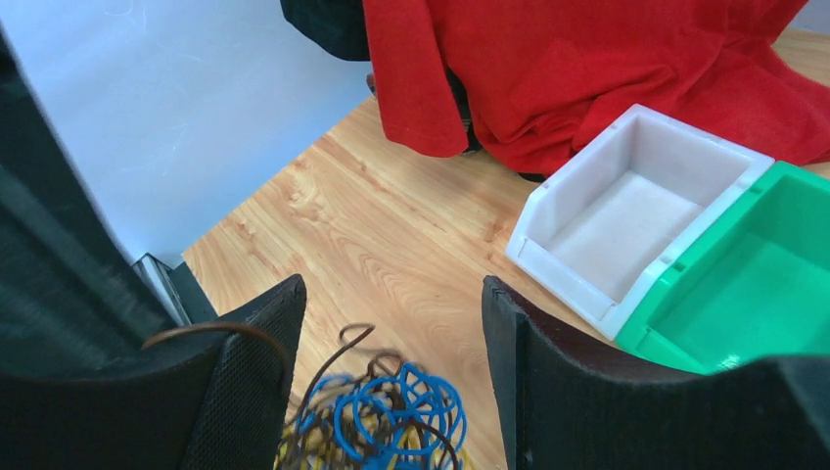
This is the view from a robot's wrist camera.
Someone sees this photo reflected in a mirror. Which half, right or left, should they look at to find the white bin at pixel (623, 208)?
left
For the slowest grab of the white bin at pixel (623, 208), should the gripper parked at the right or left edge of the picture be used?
left
